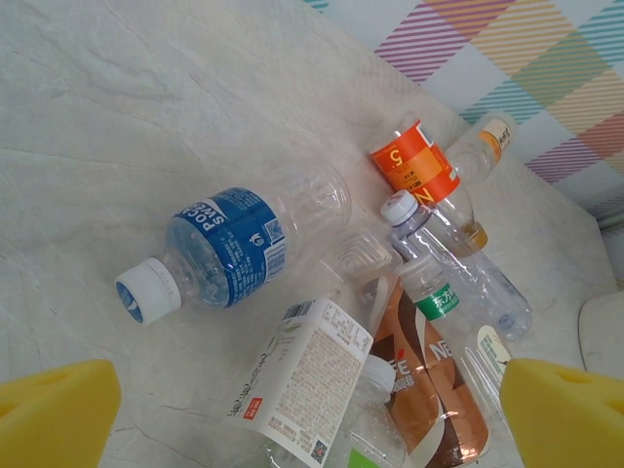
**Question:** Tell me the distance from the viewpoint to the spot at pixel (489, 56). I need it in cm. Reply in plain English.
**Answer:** In camera coordinates, the spot at pixel (489, 56) has a depth of 50.5 centimetres.

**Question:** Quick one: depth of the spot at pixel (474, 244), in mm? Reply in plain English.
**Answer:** The spot at pixel (474, 244) sits 368 millimetres from the camera.

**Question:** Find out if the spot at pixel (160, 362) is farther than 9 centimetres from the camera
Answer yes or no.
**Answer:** yes

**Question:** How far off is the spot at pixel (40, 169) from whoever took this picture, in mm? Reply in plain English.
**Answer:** The distance from the camera to the spot at pixel (40, 169) is 225 millimetres.

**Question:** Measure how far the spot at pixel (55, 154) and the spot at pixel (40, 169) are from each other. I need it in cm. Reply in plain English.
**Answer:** distance from the spot at pixel (55, 154) to the spot at pixel (40, 169) is roughly 1.3 centimetres

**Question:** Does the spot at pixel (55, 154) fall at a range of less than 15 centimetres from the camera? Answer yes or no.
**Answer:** no

